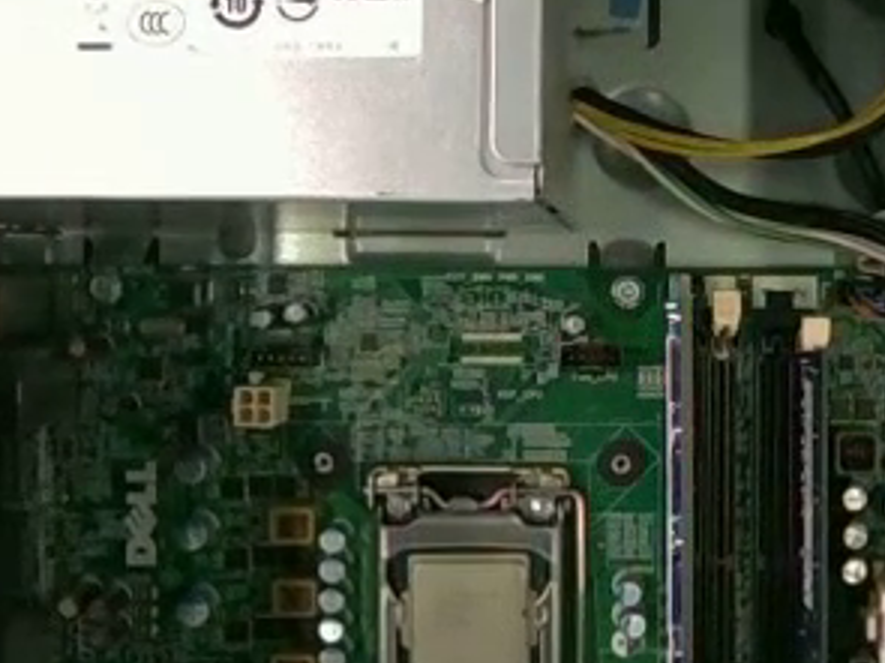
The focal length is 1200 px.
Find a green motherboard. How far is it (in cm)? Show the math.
Pixel: (364, 529)
Edge pixels: (40, 606), (859, 606)
Span in the image = 859 - 40 = 819 px
Actual span ≈ 20.4 cm
Distance = focal length * actual span / span in the image = 1200 * 20.4 / 819 = 29.9 cm
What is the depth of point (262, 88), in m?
0.16
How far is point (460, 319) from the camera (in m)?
0.30
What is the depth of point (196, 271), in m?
0.30
